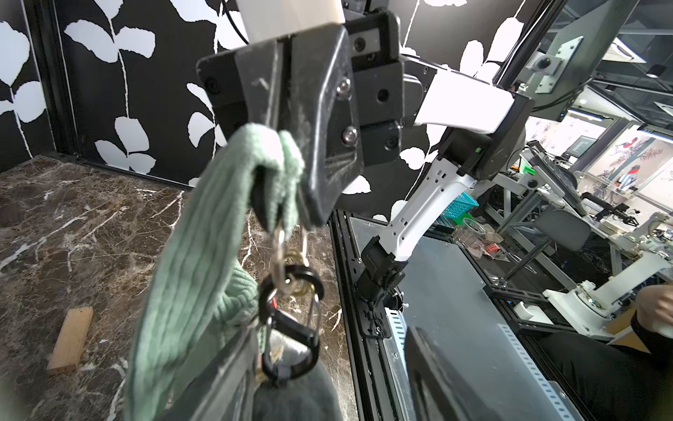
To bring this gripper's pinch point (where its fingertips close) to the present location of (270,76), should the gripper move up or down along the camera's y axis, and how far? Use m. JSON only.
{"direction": "up", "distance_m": 0.094}

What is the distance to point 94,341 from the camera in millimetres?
323

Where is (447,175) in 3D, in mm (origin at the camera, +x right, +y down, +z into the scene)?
(193, -43, 388)

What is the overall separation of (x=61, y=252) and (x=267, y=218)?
55.1 cm

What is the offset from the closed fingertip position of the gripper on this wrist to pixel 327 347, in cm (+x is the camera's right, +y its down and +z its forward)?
(-0.6, 19.7, 34.1)

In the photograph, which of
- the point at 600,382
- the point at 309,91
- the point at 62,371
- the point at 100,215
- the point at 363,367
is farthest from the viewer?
the point at 600,382

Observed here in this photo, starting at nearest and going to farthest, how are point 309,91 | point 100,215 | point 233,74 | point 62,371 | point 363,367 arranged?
1. point 309,91
2. point 233,74
3. point 62,371
4. point 363,367
5. point 100,215

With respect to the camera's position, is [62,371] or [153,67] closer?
[62,371]

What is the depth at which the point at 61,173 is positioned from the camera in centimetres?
51.1

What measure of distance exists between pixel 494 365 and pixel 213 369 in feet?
2.30

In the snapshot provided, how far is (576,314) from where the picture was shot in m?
0.74

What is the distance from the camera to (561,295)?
81.1 cm

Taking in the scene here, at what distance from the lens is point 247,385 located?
0.06 m

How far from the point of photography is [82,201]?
1.566 ft

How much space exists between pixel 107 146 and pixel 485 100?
845 mm

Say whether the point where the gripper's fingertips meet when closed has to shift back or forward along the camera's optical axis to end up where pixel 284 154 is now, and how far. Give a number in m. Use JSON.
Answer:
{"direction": "back", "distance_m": 0.036}

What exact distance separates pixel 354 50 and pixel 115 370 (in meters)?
0.45

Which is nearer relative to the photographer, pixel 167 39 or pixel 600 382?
pixel 167 39

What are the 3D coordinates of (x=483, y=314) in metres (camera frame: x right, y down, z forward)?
(0.436, 0.294, 0.669)

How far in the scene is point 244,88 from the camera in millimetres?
86

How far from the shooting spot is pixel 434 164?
412 millimetres

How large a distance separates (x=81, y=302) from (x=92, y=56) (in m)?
0.50

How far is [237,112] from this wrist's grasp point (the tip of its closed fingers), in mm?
111

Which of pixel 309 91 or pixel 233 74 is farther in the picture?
pixel 233 74

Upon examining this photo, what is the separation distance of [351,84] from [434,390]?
0.11m

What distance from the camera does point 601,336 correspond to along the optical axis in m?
0.70

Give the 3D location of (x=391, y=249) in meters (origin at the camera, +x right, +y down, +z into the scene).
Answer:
(0.115, 0.082, 0.448)
